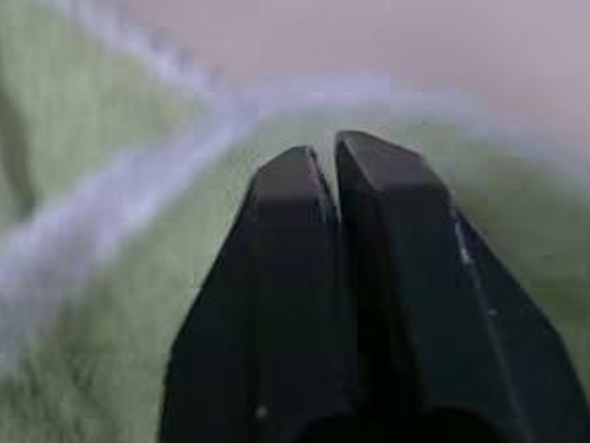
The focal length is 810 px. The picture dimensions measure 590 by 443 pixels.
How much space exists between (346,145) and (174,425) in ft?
0.130

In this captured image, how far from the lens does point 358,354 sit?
0.242ft

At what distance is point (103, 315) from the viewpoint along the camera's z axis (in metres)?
0.124

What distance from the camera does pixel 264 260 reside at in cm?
7.1

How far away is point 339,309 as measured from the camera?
68 mm

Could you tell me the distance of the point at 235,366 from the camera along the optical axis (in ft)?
0.211

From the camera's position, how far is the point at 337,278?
72 millimetres

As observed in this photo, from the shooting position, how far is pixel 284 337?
0.211 ft

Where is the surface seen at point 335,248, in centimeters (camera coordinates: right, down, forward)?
(0.4, 0.2, 7.4)

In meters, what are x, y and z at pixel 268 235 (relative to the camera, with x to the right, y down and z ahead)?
(-0.002, 0.001, 0.074)

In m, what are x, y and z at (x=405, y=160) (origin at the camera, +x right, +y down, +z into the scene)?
(0.011, -0.006, 0.084)

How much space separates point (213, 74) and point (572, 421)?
11.8 centimetres

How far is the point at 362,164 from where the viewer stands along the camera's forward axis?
0.083 m

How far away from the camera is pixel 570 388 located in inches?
2.52
